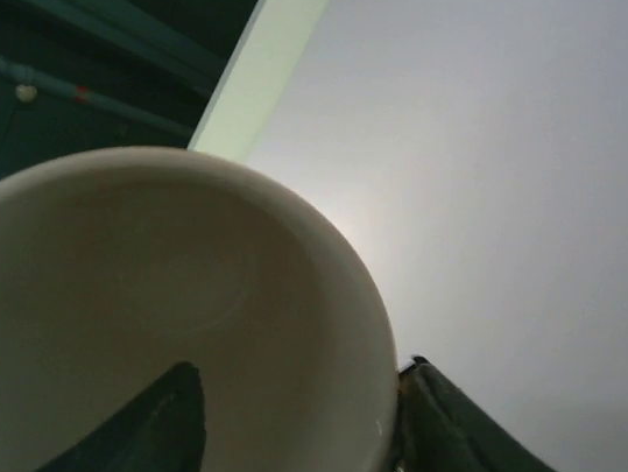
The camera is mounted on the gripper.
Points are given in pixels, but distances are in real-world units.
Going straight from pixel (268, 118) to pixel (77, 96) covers 1693 mm.
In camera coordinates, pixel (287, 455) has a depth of 118 mm.
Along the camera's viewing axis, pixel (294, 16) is 809 mm out.
